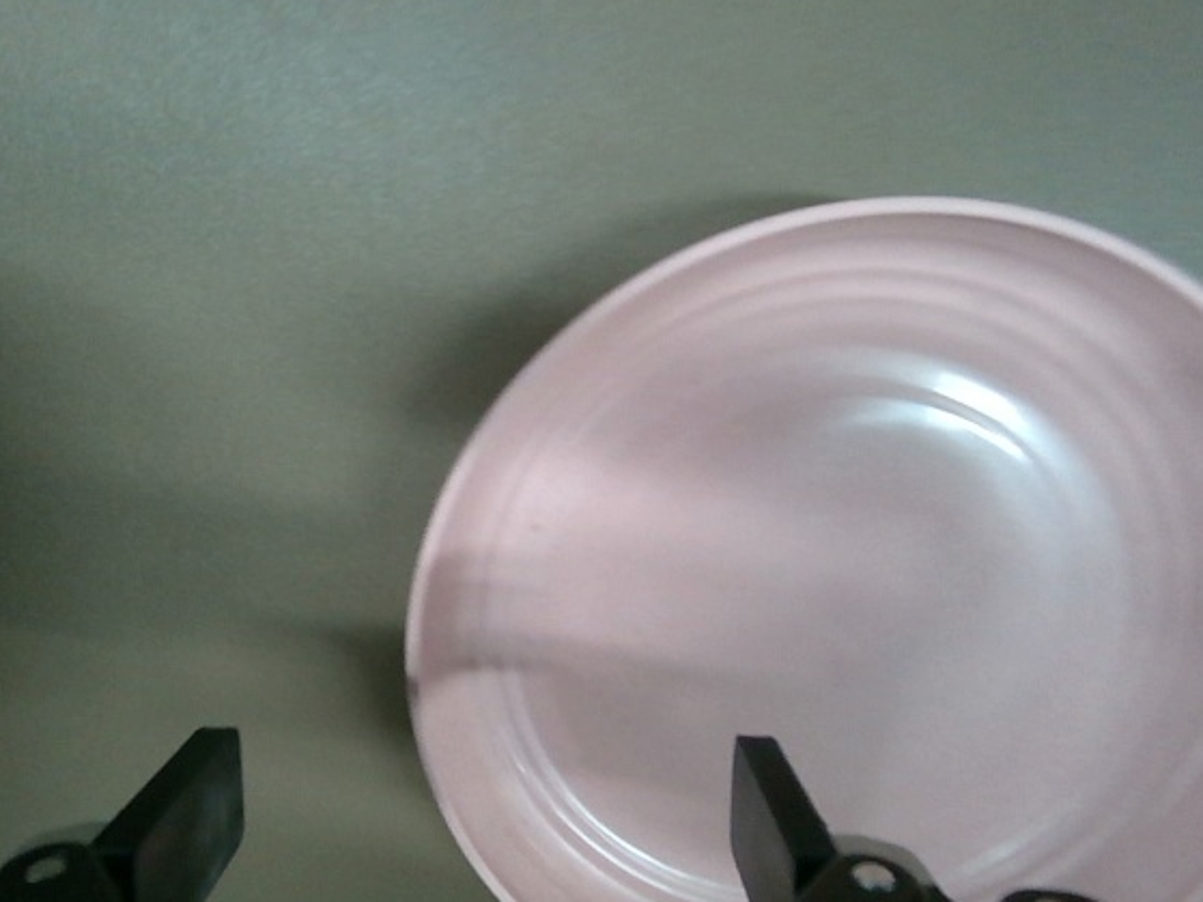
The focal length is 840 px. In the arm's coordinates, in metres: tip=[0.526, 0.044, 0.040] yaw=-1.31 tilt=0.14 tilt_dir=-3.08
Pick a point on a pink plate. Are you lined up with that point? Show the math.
Pink plate: at (857, 489)
Where the gripper would land: (502, 686)
Gap right in the image ≈ 0.084 m
Gap up in the image ≈ 0.047 m
Image right, in the arm's axes = (cos(yaw), sin(yaw)) = (cos(-1.31), sin(-1.31)) = (0.258, -0.966)
Image up, in the arm's axes = (-sin(yaw), cos(yaw)) = (0.966, 0.258)
Move = gap right × image right + gap up × image up = 0.084 × (0.258, -0.966) + 0.047 × (0.966, 0.258) = (0.067, -0.069) m
New position = tip + move = (0.526, 0.044) + (0.067, -0.069) = (0.593, -0.025) m
Length of the move = √(0.067² + (-0.069)²) = 0.096 m
Lined up (within 0.02 m)? 0.096 ≥ 0.02, so no
